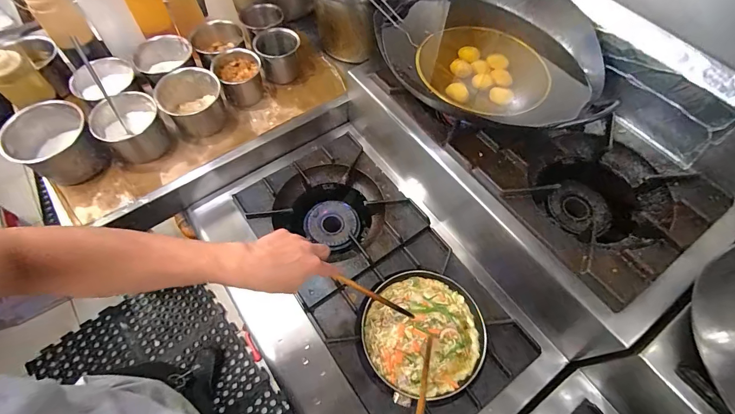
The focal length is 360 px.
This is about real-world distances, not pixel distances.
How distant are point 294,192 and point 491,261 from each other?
1.418 ft

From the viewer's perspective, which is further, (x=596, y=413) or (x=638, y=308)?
(x=596, y=413)

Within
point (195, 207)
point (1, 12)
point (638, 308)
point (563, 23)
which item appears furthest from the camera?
point (1, 12)

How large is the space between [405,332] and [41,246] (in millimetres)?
489

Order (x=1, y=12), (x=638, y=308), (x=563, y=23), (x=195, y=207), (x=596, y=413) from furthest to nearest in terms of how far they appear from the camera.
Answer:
(x=1, y=12) → (x=195, y=207) → (x=563, y=23) → (x=596, y=413) → (x=638, y=308)

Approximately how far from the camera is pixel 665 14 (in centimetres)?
63.9

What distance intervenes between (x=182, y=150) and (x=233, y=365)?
0.845 meters

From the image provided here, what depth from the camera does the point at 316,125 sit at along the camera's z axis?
819 mm

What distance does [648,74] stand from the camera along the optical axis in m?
0.622

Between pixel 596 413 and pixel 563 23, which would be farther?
pixel 563 23

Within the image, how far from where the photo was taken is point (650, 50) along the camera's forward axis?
600 mm

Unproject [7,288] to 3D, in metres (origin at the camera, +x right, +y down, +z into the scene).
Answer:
(-0.335, 0.076, 0.328)

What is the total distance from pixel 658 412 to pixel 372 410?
430 millimetres

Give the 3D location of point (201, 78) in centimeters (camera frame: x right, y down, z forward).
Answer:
(-33.8, -26.2, 72.7)

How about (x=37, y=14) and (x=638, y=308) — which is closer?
(x=638, y=308)

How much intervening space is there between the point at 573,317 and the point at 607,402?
0.135m

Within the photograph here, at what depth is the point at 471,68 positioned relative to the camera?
654mm

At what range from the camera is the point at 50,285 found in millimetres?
343

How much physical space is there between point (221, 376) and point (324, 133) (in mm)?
934

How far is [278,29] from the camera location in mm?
804

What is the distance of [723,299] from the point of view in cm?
47.0

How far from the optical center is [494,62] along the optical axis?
2.191ft

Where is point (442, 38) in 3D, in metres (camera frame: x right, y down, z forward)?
(0.156, -0.350, 0.751)
